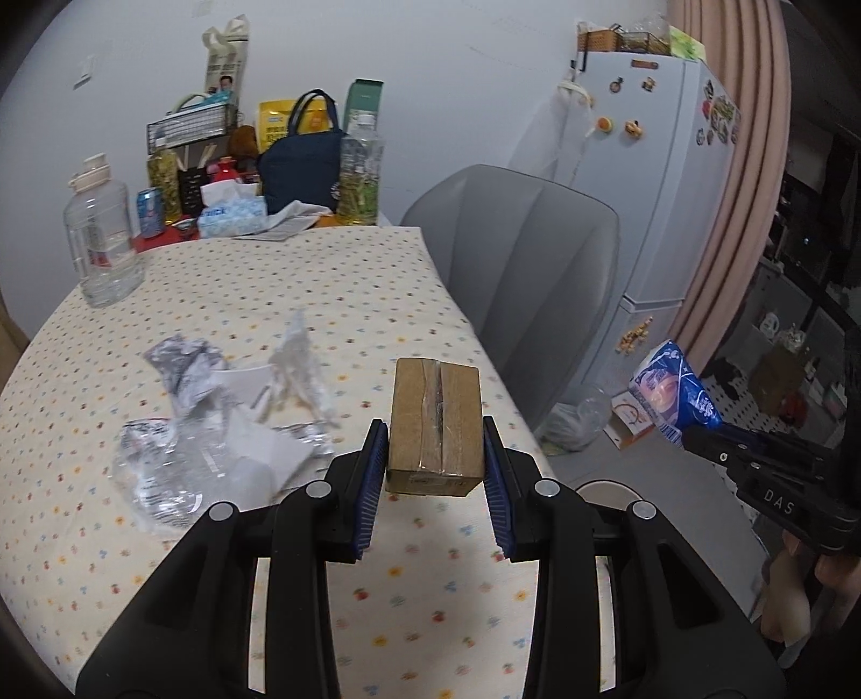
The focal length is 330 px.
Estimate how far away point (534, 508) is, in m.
0.07
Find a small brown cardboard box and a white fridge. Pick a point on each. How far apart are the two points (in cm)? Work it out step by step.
Small brown cardboard box: at (436, 425), depth ≈ 10.8 cm
White fridge: at (662, 178), depth ≈ 69.9 cm
Gap across the image ≈ 84.9 cm
Depth gap = 69.9 − 10.8 = 59.1 cm
Distance = √(gap across the image² + depth gap²) = √(84.9² + 59.1²) = 103.4 cm
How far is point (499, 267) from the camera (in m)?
0.66
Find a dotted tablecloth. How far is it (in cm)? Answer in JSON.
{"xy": [216, 301], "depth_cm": 35.3}
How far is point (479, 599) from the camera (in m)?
0.15
